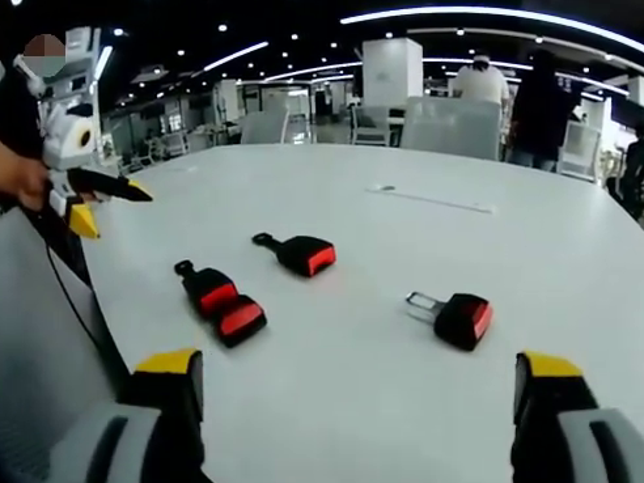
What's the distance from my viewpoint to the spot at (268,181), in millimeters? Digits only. 779
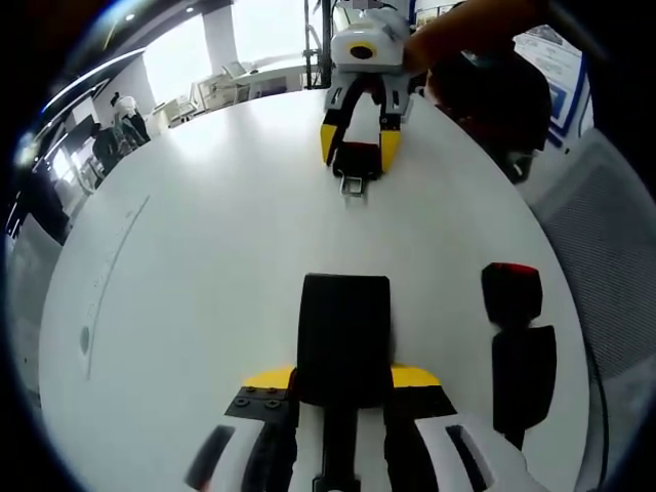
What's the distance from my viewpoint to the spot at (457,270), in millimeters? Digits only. 159
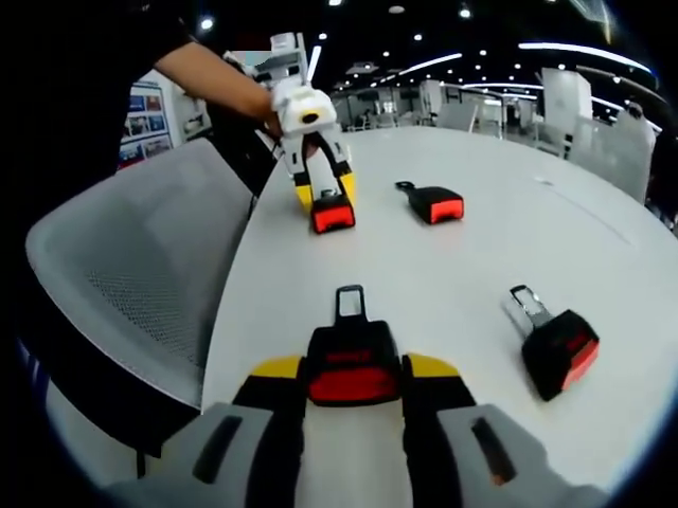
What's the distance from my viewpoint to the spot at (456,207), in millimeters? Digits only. 232
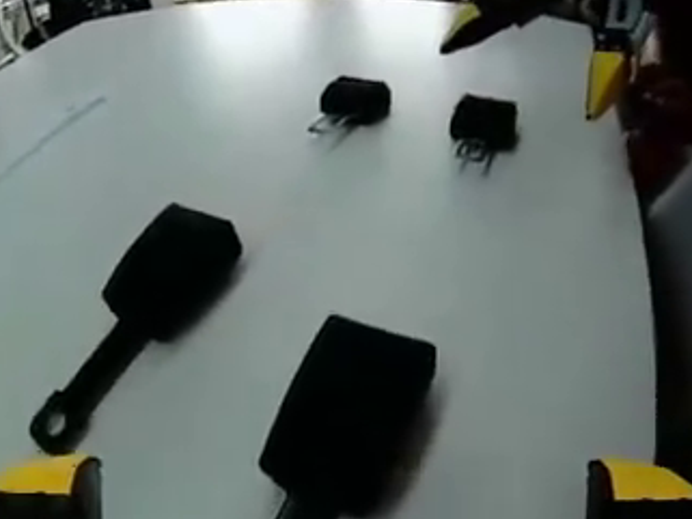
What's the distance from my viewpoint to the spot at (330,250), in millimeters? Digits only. 262
